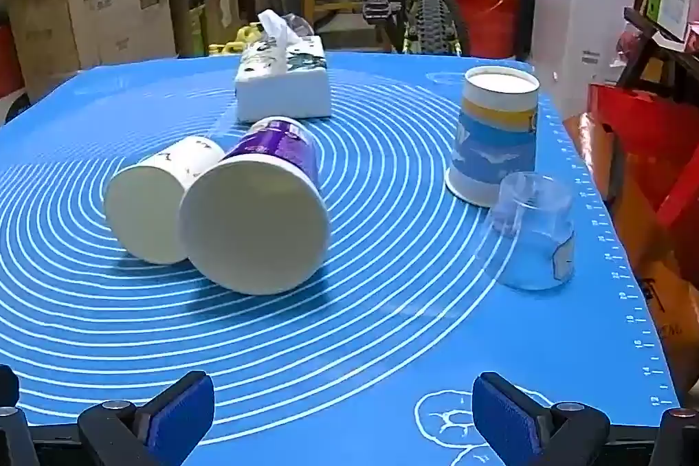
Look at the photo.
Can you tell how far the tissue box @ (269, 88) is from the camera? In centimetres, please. 46 cm.
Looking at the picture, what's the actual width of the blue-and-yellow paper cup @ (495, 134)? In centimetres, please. 5 cm.
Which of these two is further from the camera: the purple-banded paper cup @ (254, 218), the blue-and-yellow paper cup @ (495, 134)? The blue-and-yellow paper cup.
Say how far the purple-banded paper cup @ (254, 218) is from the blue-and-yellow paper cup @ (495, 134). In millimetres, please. 168 mm.
